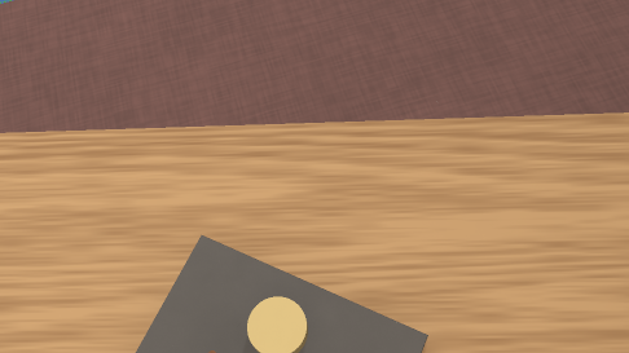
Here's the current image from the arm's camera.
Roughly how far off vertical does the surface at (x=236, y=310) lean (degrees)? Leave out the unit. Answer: 90
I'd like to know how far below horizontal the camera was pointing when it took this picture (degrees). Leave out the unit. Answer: 65
